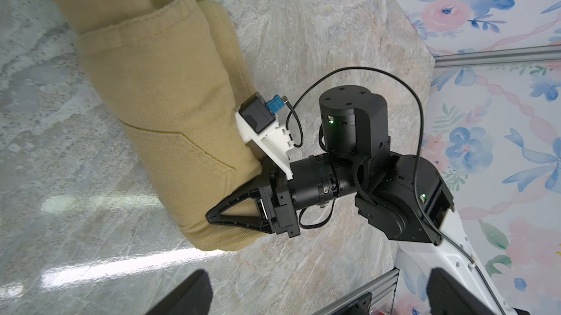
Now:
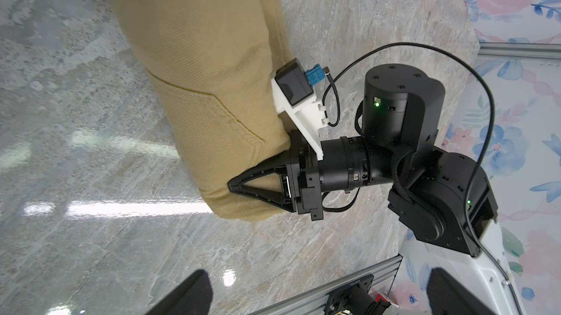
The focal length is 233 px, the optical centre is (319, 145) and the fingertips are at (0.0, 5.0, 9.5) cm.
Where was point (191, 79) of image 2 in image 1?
[159, 122]
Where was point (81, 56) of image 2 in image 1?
[57, 115]
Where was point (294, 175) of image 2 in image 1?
[267, 197]
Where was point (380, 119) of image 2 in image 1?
[337, 134]
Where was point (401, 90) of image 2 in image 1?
[349, 106]
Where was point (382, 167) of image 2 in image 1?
[348, 177]
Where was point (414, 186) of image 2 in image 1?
[376, 189]
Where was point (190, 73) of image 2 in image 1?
[158, 117]
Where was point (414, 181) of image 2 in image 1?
[376, 185]
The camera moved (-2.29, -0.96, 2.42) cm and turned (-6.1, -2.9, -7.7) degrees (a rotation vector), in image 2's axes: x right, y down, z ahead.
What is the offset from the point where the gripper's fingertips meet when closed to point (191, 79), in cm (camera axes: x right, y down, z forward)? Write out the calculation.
In image 1: (159, 122)
Lens distortion: small
Without the rotation = (159, 122) rotated by (6.1, 2.9, 7.7) degrees = (179, 77)
Disparity in x = 179 - 191 = -12 px
Pixels from centre = 179 - 319 = -140 px
Depth = (focal length × move right - pixels from centre × move ahead) / disparity = (233 × (-2.29) - (-140) × 2.42) / (-12) = (-533.57 - (-338.8)) / (-12) = -194.77 / (-12) = 16.2 cm
Right of the camera ≈ -8.9 cm
Down from the camera ≈ -4.3 cm
From the fingertips = (right, down, depth) - fingertips = (-8.9, -4.3, 16.2) - (0.0, 5.0, 9.5) = (-8.9, -9.3, 6.7) cm
Would the fingertips close on that exact spot? no
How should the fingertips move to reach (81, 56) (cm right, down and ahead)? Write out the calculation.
In image 1: (57, 115)
Lens distortion: small
Without the rotation = (57, 115) rotated by (6.1, 2.9, 7.7) degrees = (84, 58)
Disparity in x = 84 - 81 = 3 px, too small to triangulate
Depth ≈ 17.8 cm
Right of the camera ≈ -18.3 cm
Down from the camera ≈ -6.5 cm
From the fingertips = (right, down, depth) - fingertips = (-18.3, -6.5, 17.8) - (0.0, 5.0, 9.5) = (-18.3, -11.5, 8.3) cm
Would the fingertips close on that exact spot? no
